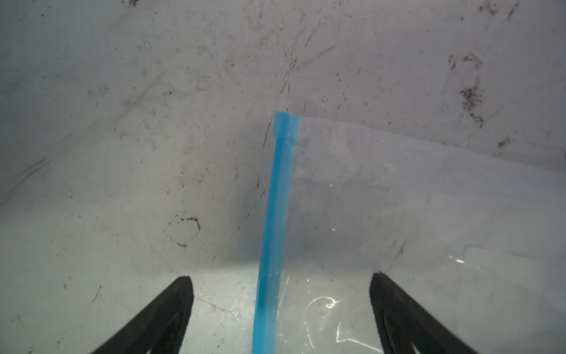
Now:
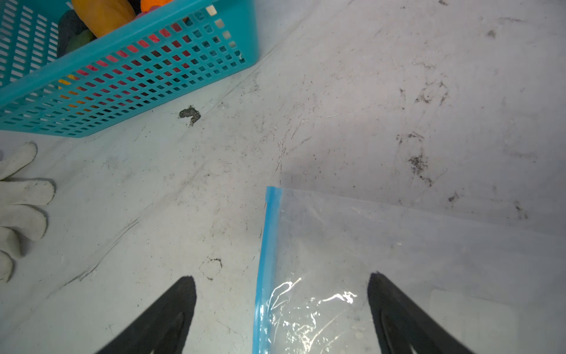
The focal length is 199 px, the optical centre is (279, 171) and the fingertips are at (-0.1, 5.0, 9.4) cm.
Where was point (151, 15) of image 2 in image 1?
out of view
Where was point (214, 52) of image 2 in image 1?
out of view
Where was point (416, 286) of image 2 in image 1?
[450, 245]
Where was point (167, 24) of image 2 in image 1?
out of view
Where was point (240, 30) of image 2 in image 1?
out of view
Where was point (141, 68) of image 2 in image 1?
out of view
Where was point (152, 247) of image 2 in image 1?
[80, 202]
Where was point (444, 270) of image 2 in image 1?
[483, 224]
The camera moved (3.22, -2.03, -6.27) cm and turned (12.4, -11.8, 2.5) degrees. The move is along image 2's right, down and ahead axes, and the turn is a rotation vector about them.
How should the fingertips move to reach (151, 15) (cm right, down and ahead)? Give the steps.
Same point in image 1: out of view, so can't triangulate
Depth ~ 14.0 cm
Right of the camera ~ -9.0 cm
Down from the camera ~ -10.2 cm
Offset = (right, down, depth) - fingertips = (-9.0, -10.2, 14.0) - (-0.1, 5.0, 9.4) = (-8.9, -15.2, 4.6) cm
If I closed now, would that point be between the fingertips? no
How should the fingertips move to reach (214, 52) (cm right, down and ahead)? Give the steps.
Same point in image 1: out of view, so can't triangulate
Depth ~ 20.1 cm
Right of the camera ~ -6.5 cm
Down from the camera ~ -11.2 cm
Offset = (right, down, depth) - fingertips = (-6.5, -11.2, 20.1) - (-0.1, 5.0, 9.4) = (-6.4, -16.2, 10.7) cm
If I closed now, would that point be between the fingertips? no
